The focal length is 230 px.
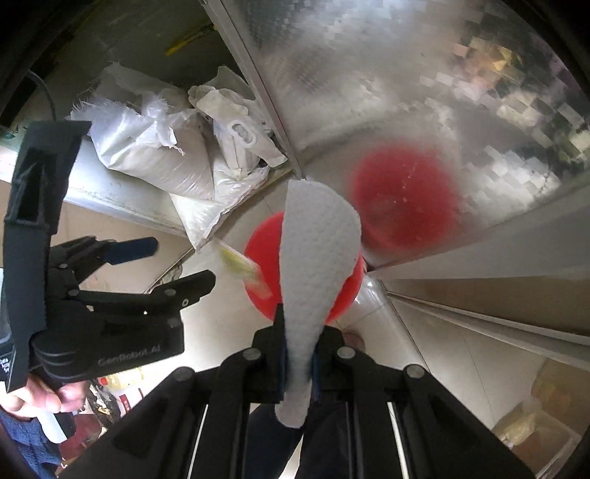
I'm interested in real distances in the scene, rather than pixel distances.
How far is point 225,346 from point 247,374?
67.7cm

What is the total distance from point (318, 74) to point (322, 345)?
0.182 m

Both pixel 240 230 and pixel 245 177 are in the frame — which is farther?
pixel 240 230

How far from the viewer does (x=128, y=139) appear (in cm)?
25.7

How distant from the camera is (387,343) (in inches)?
21.62

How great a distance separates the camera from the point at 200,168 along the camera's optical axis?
0.443m

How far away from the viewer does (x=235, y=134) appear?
15.75 inches

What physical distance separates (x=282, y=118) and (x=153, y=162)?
24.5 centimetres

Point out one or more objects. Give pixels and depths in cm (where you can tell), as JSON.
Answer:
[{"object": "white paper towel", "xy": [313, 258], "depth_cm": 8.7}, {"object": "bin", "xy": [263, 250]}]

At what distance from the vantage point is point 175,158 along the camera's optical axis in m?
0.358

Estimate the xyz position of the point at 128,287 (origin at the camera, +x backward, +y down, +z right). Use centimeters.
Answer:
(-55.7, 11.8, -54.0)

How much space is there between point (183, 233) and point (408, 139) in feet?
1.846

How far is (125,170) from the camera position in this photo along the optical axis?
297 millimetres

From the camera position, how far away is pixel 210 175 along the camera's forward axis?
48.0 centimetres

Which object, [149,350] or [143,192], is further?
[143,192]

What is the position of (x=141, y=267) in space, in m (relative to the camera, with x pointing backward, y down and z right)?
(-0.523, 0.048, -0.446)

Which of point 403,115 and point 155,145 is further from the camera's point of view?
point 155,145

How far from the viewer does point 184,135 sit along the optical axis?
1.052 ft
